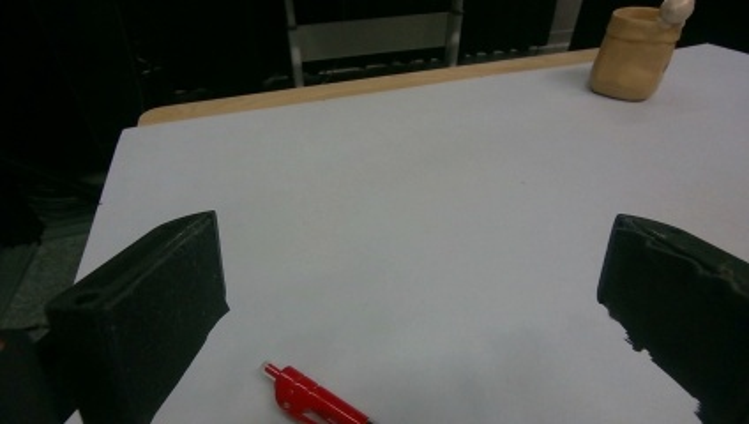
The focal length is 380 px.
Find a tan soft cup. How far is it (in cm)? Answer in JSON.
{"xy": [635, 52], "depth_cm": 39.2}
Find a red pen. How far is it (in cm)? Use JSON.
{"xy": [304, 400], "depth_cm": 15.7}
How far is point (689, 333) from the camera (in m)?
0.068
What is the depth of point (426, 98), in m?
0.428
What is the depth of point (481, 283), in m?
0.220
